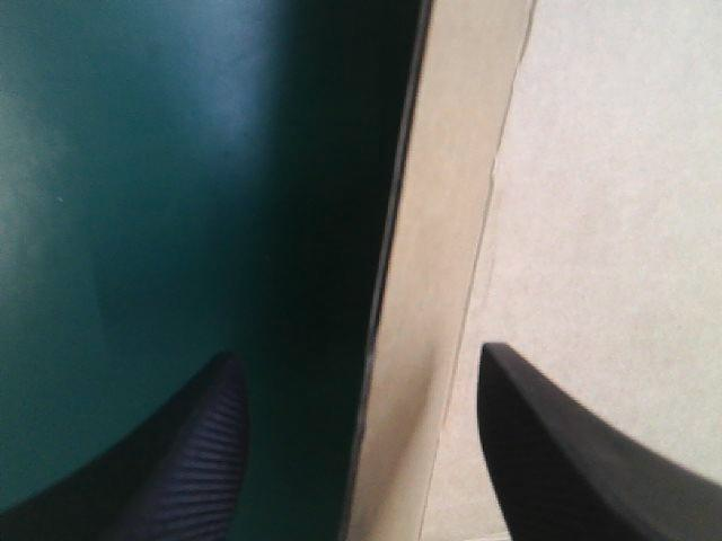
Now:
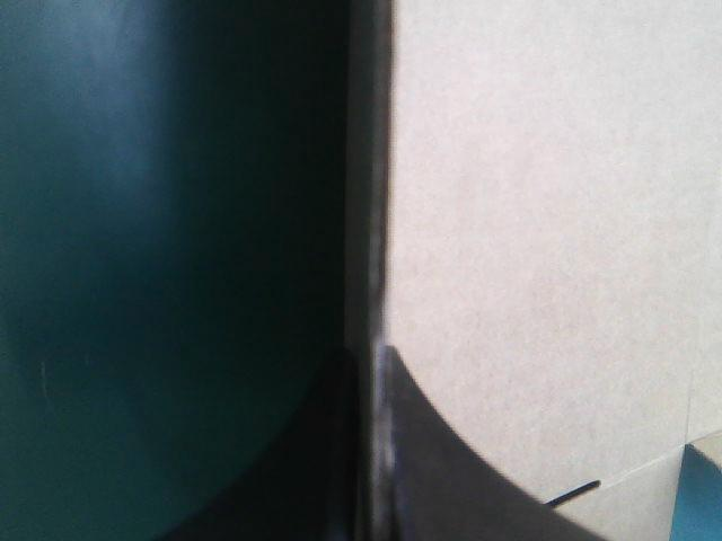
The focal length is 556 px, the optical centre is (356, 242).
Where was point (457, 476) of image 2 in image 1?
on the gripper
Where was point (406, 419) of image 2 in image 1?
on the gripper
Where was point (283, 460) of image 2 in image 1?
on the gripper
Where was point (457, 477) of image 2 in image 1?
on the gripper
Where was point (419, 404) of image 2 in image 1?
on the gripper
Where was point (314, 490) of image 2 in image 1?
on the gripper
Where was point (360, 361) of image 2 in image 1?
on the gripper
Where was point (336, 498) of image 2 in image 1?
on the gripper
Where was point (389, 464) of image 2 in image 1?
on the gripper
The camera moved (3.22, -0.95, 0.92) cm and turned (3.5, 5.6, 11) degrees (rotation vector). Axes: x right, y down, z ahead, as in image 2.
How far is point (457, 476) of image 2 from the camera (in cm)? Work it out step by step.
In image 1: it moves with the camera, so can't triangulate
Depth ≈ 7.1 cm
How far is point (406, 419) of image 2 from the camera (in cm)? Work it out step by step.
In image 1: it moves with the camera, so can't triangulate
Depth ≈ 8.6 cm
